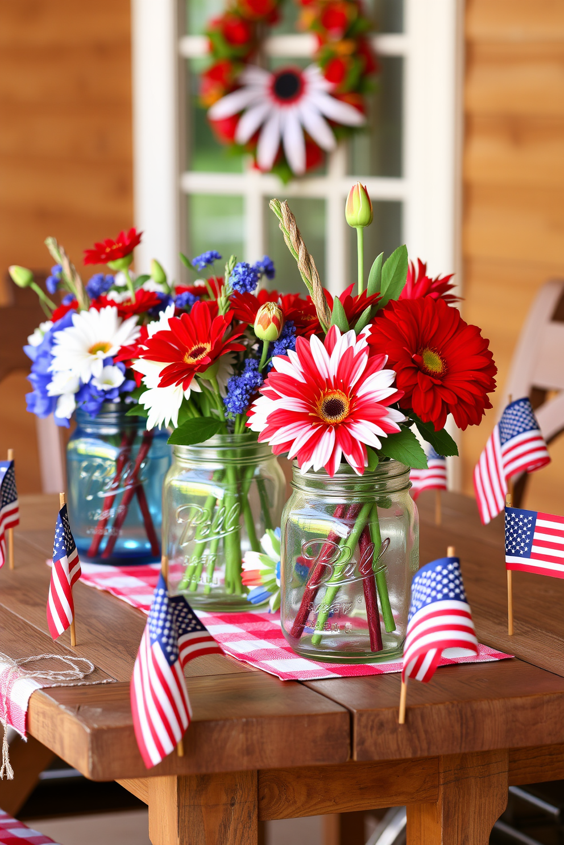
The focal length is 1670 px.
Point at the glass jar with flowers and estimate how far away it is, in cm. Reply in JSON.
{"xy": [362, 440], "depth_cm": 131.7}
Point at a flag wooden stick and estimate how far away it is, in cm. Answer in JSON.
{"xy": [166, 578], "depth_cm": 125.5}
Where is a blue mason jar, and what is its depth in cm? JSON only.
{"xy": [116, 488], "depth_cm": 170.0}
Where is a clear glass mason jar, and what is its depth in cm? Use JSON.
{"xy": [348, 563], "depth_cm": 137.1}
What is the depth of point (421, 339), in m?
1.355
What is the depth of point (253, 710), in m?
1.285
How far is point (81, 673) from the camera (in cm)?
136.6
